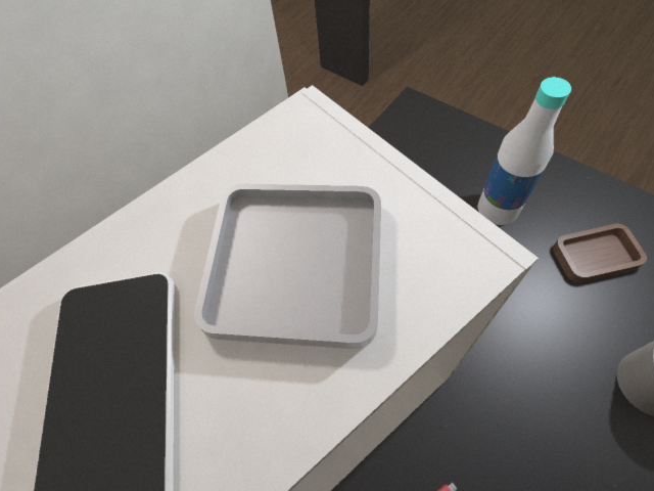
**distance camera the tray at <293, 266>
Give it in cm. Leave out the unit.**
29.3

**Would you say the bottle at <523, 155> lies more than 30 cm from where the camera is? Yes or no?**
yes

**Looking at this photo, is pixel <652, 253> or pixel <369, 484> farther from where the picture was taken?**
pixel <652, 253>

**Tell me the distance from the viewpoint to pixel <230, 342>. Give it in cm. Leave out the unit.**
27.4

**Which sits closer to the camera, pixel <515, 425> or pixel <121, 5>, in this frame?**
pixel <515, 425>

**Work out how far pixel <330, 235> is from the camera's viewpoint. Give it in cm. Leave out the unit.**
30.3

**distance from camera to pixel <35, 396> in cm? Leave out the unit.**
26.6

